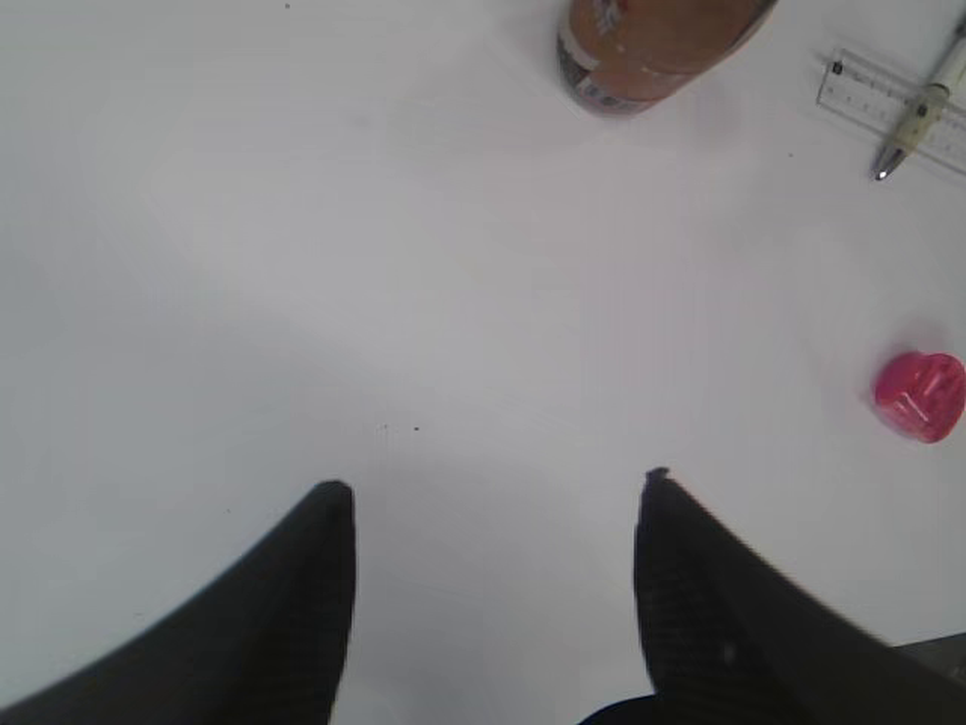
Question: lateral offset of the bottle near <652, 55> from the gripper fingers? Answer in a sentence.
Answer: For the fingers to line up with the bottle near <652, 55>, the hand should shift 6 cm right.

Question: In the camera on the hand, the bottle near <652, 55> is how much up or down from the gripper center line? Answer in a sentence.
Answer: Measured in the wrist cam image, the bottle near <652, 55>'s vertical distance from the end effector's aim line is 7 cm up.

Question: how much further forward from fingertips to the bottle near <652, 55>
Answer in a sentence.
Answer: The bottle near <652, 55> lies ahead of the gripper tips, along the gripper axis, by 18 cm.

